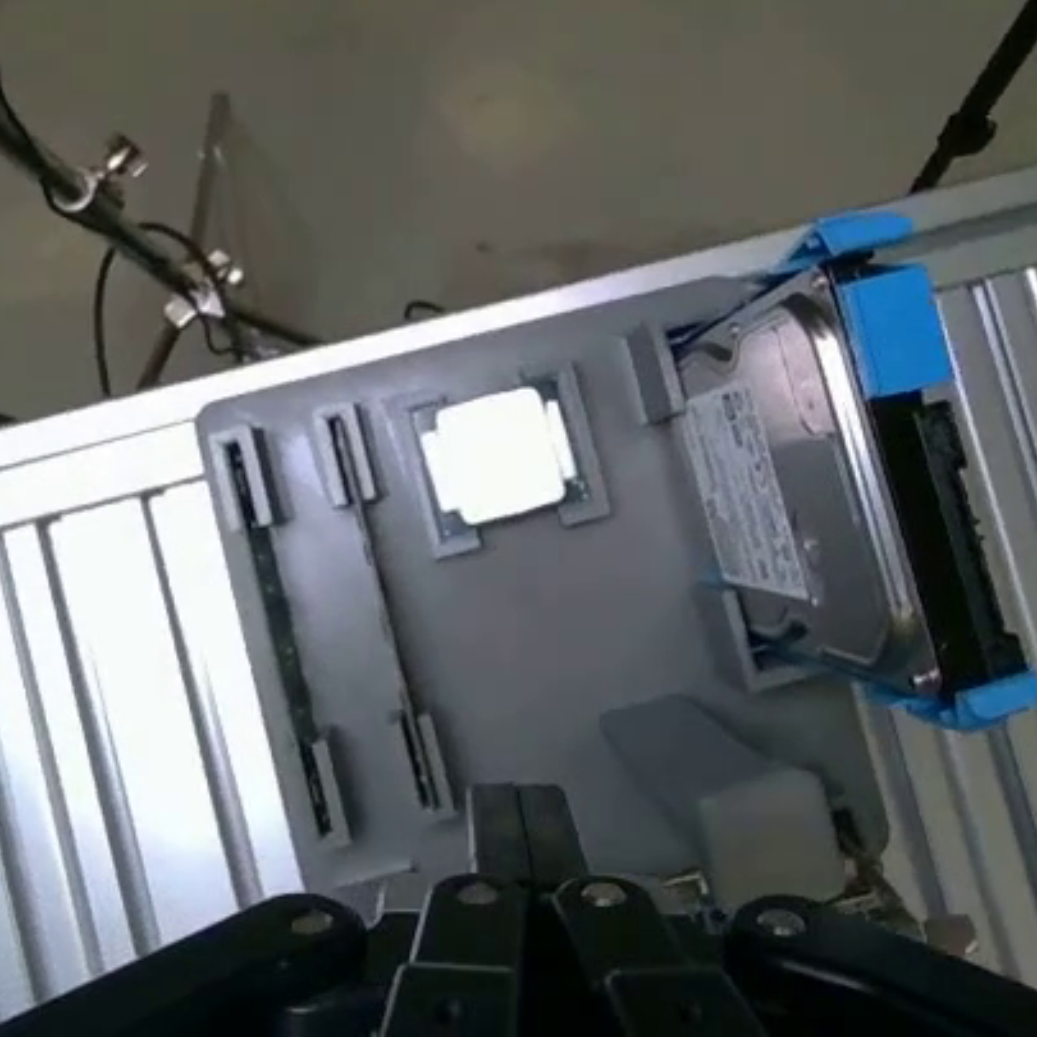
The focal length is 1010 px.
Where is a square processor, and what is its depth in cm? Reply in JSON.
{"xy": [505, 457], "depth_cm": 35.2}
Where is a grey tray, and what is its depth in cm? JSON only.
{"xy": [615, 656], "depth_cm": 36.0}
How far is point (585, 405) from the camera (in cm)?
36.6
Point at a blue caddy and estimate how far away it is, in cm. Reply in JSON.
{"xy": [846, 485], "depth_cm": 22.8}
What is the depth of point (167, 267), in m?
0.738
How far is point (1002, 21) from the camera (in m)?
1.281
